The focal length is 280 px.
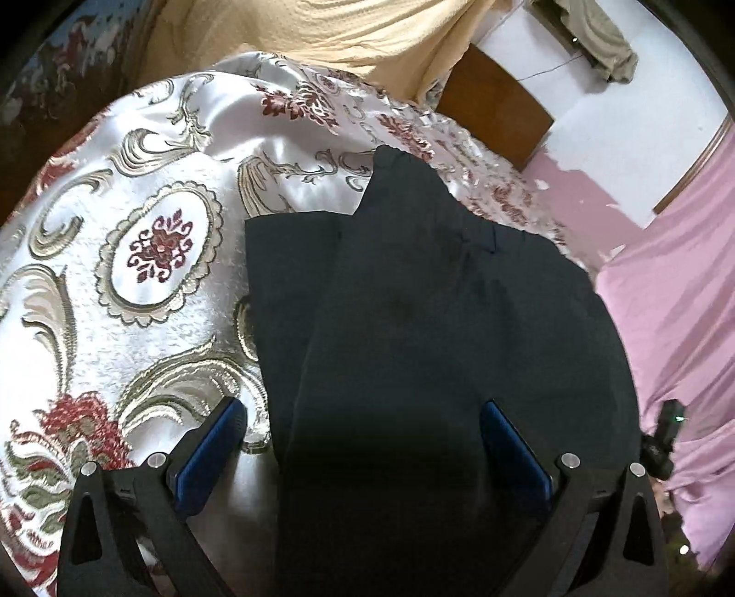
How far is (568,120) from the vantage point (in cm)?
103.9

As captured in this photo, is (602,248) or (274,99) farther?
(602,248)

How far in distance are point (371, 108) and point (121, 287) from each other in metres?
0.496

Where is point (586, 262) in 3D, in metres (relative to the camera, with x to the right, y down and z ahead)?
(0.864, -0.223, 0.829)

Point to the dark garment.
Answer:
[437,331]

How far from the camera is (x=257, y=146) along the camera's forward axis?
6.67 inches

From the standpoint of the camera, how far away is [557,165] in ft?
3.770

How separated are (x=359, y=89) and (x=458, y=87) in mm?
986

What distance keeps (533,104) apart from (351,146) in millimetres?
1597

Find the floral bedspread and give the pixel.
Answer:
(152, 257)

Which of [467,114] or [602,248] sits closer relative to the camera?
[602,248]

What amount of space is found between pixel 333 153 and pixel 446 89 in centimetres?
129.8

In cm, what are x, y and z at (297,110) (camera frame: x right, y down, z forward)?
(-5.5, -17.4, 18.3)

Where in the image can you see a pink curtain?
(680, 299)

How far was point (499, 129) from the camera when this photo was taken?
1.150 metres

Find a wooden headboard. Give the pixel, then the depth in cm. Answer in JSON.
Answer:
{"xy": [492, 115], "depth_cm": 108.6}

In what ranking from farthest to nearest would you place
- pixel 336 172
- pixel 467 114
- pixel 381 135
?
pixel 467 114
pixel 381 135
pixel 336 172

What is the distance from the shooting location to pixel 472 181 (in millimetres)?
505

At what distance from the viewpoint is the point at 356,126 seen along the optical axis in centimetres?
30.8

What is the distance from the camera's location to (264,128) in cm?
16.9

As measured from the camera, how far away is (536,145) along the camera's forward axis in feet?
3.974
